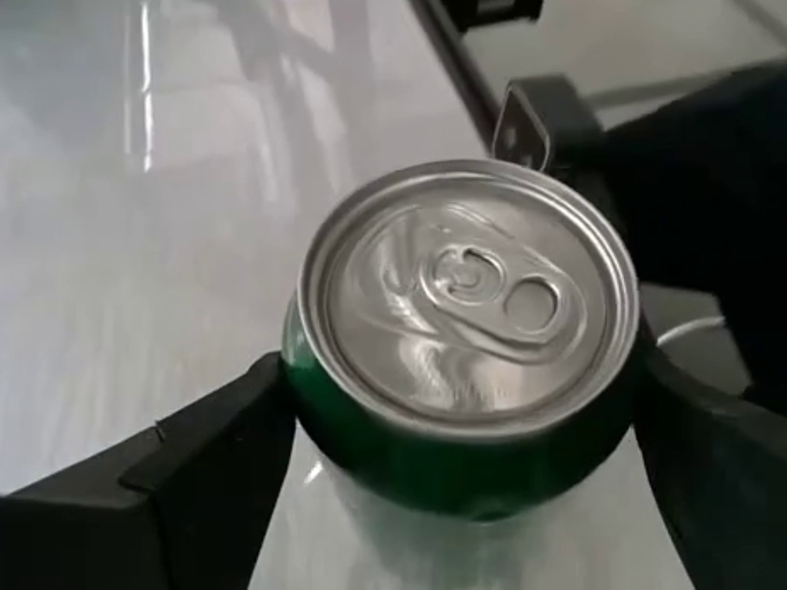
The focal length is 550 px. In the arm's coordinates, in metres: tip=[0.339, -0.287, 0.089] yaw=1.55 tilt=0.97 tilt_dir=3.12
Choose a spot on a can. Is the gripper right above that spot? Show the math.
Can: at (463, 318)
Where the gripper would land: (468, 385)
Offset right in the image ≈ -0.003 m
Offset up in the image ≈ 0.000 m
Image right, in the arm's axes = (cos(yaw), sin(yaw)) = (cos(1.55), sin(1.55)) = (0.021, 1.000)
Image up, in the arm's axes = (-sin(yaw), cos(yaw)) = (-1.000, 0.021)
Move = offset right × image right + offset up × image up = -0.003 × (0.021, 1.000) + 0.000 × (-1.000, 0.021) = (0.000, -0.003) m
New position = tip + move = (0.339, -0.287) + (0.000, -0.003) = (0.339, -0.290) m
Distance to move = √(0.000² + (-0.003)²) = 0.003 m
Lined up (within 0.02 m)? 0.003 < 0.02, so yes
